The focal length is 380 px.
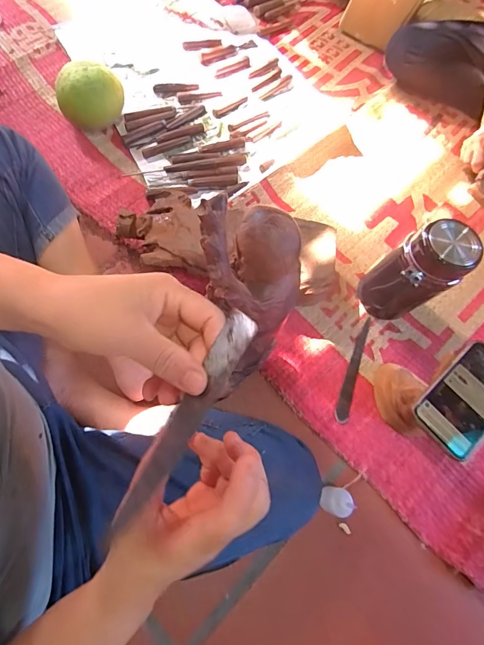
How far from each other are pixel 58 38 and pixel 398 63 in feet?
2.73

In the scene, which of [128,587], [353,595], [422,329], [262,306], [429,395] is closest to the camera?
[128,587]

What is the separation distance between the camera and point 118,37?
0.84m

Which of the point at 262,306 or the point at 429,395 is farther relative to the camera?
the point at 429,395

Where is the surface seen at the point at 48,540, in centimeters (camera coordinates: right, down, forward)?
(-19.2, 20.9, 38.9)

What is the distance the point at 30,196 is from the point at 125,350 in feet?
1.28

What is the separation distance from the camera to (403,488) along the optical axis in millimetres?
659

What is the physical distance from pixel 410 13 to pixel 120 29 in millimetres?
712

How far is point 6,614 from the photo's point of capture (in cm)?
33.3

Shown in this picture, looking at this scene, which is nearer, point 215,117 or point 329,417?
point 329,417

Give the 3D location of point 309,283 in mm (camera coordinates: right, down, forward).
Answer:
(107, -72, 648)

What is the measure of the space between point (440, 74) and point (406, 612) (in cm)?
101.5

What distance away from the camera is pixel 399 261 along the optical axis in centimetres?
62.9

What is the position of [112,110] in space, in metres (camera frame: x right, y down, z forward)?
(-0.271, -0.446, 0.717)

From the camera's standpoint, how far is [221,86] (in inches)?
32.71

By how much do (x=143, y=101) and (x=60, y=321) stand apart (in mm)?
782

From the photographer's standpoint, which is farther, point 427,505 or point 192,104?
point 192,104

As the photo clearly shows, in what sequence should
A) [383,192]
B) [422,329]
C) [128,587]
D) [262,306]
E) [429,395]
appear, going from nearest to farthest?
1. [128,587]
2. [262,306]
3. [429,395]
4. [422,329]
5. [383,192]

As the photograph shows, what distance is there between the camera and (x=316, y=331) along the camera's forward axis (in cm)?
71.3

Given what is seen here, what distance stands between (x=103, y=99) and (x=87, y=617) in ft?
2.57

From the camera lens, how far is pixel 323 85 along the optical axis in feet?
2.94

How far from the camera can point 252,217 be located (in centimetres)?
29.0

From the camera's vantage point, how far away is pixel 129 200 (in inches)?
28.72
